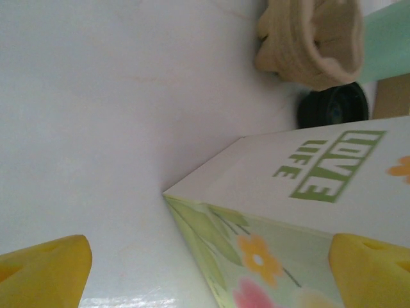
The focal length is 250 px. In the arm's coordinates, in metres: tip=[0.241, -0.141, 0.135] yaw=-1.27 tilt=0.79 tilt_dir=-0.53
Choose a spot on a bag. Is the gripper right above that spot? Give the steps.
Bag: pixel (308, 212)
Where the gripper would land: (113, 207)
Error right in the picture: about 0.049 m
Error up in the picture: about 0.009 m
Picture right, in the arm's axes = (cos(yaw), sin(yaw)) = (cos(-1.27), sin(-1.27)) = (0.296, -0.955)
Picture up, in the arm's axes = (-sin(yaw), cos(yaw)) = (0.955, 0.296)
Move = error right * picture right + error up * picture up = 0.049 * (0.296, -0.955) + 0.009 * (0.955, 0.296) = (0.023, -0.044) m
Goal = tip + move = (0.241, -0.141) + (0.023, -0.044) = (0.264, -0.185) m
Length of the move = sqrt(0.023^2 + (-0.044)^2) = 0.050 m
Lined up (within 0.02 m)? 0.050 >= 0.02, so no
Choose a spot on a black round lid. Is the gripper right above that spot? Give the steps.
Black round lid: pixel (333, 106)
Where the gripper would land: (113, 207)
Error right in the picture: about 0.256 m
Error up in the picture: about 0.103 m
Picture right, in the arm's axes = (cos(yaw), sin(yaw)) = (cos(-1.27), sin(-1.27)) = (0.296, -0.955)
Picture up, in the arm's axes = (-sin(yaw), cos(yaw)) = (0.955, 0.296)
Move = error right * picture right + error up * picture up = 0.256 * (0.296, -0.955) + 0.103 * (0.955, 0.296) = (0.174, -0.214) m
Goal = tip + move = (0.241, -0.141) + (0.174, -0.214) = (0.415, -0.355) m
Length of the move = sqrt(0.174^2 + (-0.214)^2) = 0.276 m
Lined up (within 0.02 m)? 0.276 >= 0.02, so no
